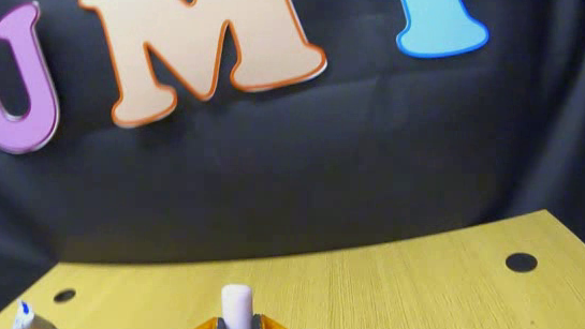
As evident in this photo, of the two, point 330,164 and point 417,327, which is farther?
point 330,164

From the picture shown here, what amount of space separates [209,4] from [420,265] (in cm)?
56.5

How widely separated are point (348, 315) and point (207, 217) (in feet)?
1.016

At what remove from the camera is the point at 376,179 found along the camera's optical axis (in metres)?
0.548

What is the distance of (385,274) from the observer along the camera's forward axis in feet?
1.610

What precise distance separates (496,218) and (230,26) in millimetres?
599

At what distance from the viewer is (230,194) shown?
1.869 ft

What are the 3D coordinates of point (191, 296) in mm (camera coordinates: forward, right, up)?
(518, -163, -251)

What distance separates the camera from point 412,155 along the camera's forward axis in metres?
0.531

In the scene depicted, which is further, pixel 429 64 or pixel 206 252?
pixel 206 252

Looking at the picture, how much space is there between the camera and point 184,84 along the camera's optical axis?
514 millimetres

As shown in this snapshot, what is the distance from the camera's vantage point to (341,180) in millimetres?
552

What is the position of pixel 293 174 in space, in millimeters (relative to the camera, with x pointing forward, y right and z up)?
(553, 2, -17)

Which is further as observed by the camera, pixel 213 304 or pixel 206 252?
pixel 206 252

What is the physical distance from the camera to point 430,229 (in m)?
0.571

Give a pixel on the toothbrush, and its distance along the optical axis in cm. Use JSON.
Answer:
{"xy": [235, 308], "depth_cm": 12.8}

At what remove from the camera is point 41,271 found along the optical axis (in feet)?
2.017

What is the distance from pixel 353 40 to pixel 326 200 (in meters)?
0.295
